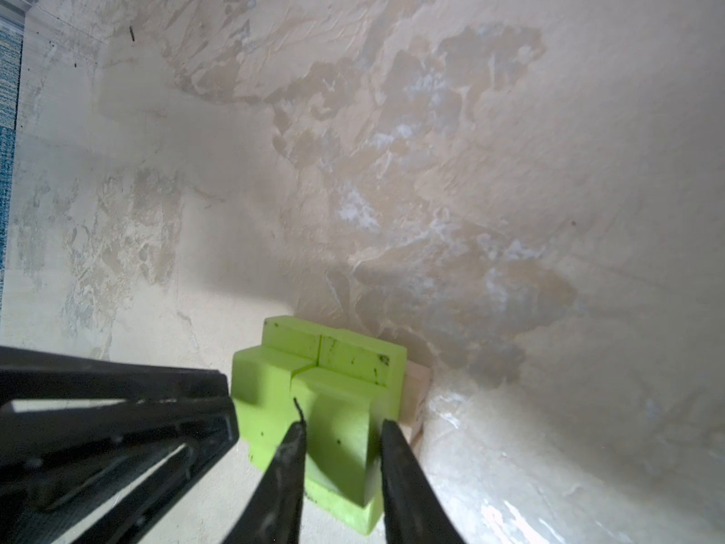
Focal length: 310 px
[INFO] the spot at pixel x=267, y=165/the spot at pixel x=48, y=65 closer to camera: The spot at pixel x=267, y=165
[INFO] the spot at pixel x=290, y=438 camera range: 0.084 m
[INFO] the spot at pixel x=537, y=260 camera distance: 0.111 m
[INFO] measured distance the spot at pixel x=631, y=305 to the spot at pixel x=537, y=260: 0.028 m
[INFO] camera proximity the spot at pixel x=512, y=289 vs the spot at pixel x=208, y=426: The spot at pixel x=208, y=426
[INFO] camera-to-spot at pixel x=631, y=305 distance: 0.100 m
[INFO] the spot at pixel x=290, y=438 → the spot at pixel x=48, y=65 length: 0.525 m
